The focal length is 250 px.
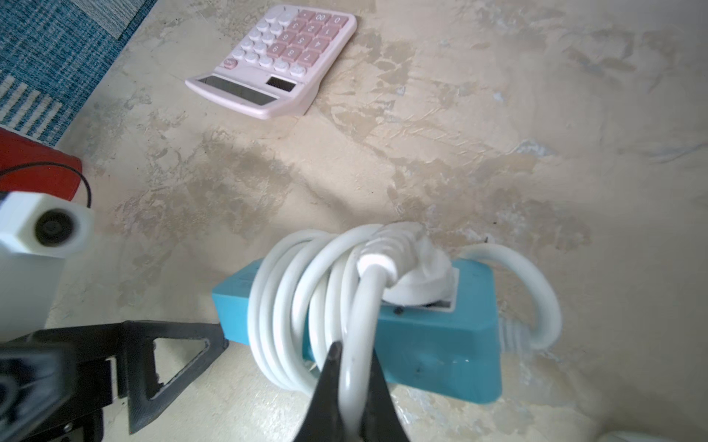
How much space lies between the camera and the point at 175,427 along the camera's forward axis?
19.7 cm

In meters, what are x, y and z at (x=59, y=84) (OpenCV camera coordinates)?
(-0.488, -0.210, 0.417)

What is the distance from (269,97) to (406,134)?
0.124 metres

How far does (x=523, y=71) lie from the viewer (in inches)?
7.53

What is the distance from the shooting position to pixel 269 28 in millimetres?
273

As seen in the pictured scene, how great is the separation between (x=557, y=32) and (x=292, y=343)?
27.5 cm

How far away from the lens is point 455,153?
190 mm

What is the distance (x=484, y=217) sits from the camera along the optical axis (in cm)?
17.1

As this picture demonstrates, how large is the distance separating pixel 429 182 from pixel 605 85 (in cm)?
13.2

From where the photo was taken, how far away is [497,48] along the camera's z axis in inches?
8.01

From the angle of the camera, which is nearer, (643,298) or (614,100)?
(643,298)

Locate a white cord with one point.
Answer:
(291, 305)

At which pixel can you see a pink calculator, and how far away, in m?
(275, 57), 0.250 m

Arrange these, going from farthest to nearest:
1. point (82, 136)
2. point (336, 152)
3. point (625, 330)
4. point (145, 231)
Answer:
point (82, 136) → point (145, 231) → point (336, 152) → point (625, 330)

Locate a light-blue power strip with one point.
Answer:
[433, 344]

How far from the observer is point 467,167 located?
0.604 ft

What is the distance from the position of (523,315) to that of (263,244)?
196 mm

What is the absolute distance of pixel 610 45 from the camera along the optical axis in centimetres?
17.8

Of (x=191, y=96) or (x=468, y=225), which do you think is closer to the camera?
(x=468, y=225)

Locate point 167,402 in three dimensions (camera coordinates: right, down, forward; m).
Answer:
(-0.118, 0.110, 0.160)
